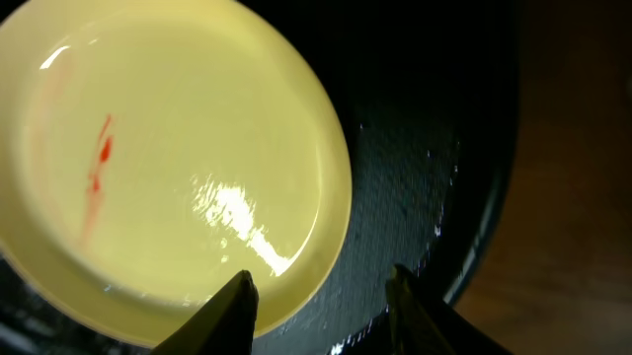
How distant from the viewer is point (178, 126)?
0.520 feet

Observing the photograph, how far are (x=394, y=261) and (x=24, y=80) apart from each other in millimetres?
206

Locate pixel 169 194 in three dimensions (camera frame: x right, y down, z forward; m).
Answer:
(-0.076, 0.010, 0.168)

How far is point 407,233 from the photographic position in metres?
0.168

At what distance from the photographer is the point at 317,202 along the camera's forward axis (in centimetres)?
16.5

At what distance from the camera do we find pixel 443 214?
16.4 cm

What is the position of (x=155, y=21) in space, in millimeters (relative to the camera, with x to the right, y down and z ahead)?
(-72, -71, 145)

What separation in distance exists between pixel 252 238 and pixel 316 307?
5.7cm

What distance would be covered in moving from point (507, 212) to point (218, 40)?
16.8 centimetres

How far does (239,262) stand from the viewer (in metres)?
0.175

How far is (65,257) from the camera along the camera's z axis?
180 mm

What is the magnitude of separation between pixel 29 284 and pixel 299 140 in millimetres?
186

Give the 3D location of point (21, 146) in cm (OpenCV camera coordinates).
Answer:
(-15.0, -1.5, 16.3)

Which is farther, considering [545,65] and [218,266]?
[218,266]

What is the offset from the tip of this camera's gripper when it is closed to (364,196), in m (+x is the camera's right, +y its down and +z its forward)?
(0.027, -0.024, 0.070)

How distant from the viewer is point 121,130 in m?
0.160

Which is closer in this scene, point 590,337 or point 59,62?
point 59,62

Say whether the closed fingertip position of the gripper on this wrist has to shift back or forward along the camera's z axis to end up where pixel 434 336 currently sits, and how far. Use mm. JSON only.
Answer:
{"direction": "back", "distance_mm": 35}

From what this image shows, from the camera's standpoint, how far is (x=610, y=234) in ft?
0.554

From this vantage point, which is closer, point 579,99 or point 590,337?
point 579,99

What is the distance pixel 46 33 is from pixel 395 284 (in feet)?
0.599

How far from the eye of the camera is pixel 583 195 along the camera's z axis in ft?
0.537

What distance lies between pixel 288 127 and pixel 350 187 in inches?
1.68

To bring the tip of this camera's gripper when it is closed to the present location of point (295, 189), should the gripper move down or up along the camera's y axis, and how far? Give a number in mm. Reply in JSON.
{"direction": "up", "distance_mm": 28}

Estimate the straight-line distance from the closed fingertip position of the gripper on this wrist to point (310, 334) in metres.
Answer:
0.114
